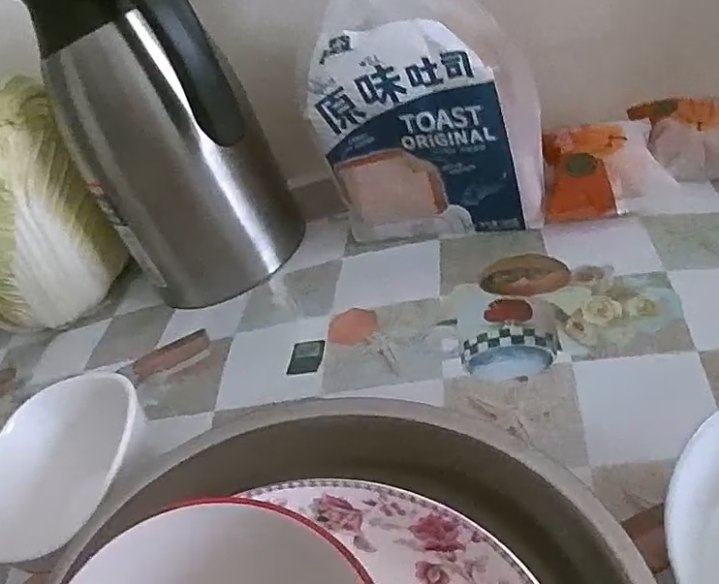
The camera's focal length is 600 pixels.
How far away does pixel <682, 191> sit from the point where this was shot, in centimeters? 37.1 cm from the camera.
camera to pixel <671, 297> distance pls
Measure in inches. Maybe 11.8 in.
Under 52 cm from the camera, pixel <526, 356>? Yep.
